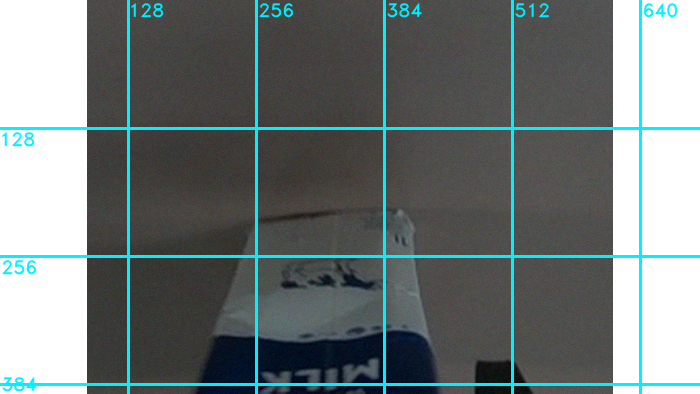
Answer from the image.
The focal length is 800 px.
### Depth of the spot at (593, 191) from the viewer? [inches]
14.3 inches

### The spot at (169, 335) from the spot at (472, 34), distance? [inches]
8.1 inches

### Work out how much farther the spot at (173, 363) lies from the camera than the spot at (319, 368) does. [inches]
6.0 inches

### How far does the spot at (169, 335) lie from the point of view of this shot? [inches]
15.7 inches

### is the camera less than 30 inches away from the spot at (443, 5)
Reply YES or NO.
YES

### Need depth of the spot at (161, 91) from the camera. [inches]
13.6 inches

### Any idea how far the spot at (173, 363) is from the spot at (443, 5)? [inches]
8.7 inches

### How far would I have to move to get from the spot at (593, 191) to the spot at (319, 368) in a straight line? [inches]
6.7 inches

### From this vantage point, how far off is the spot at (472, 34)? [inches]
13.1 inches

